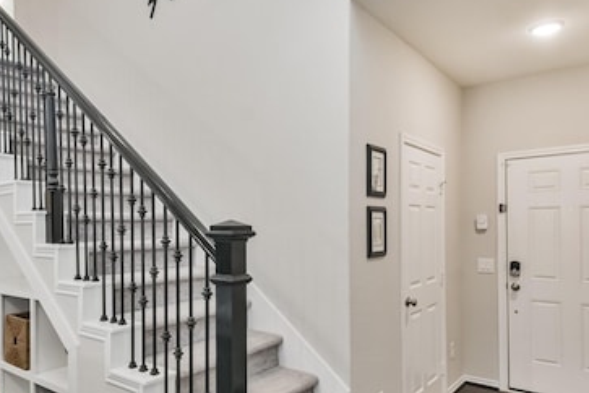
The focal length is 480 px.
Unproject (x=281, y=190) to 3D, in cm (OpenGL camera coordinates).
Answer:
(-9, 3, -306)

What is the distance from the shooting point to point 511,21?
10.5 ft

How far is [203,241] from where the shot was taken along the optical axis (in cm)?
199

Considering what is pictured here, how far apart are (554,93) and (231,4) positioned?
8.89 ft

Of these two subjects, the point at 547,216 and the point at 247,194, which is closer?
the point at 247,194

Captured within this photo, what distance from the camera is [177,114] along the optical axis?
3.62 metres

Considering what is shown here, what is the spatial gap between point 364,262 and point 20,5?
4956 mm

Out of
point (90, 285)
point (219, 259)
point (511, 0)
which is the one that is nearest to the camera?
point (219, 259)

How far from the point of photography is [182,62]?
143 inches

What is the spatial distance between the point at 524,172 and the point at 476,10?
69.5 inches

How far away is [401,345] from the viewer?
10.9 ft

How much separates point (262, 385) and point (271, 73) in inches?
74.8

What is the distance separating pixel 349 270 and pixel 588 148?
96.8 inches

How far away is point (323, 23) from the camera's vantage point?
115 inches

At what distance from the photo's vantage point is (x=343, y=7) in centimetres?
285

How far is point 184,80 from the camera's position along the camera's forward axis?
3603 mm

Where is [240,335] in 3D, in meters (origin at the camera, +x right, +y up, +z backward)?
(-0.22, -0.56, -1.91)

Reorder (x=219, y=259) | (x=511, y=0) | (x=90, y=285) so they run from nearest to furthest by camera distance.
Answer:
(x=219, y=259) < (x=90, y=285) < (x=511, y=0)

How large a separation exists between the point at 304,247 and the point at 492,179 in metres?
2.27

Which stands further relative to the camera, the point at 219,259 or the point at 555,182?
the point at 555,182

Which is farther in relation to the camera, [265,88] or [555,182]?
[555,182]

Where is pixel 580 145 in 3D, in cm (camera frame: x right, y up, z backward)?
(223, 39, -405)

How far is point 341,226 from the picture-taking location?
2786 mm
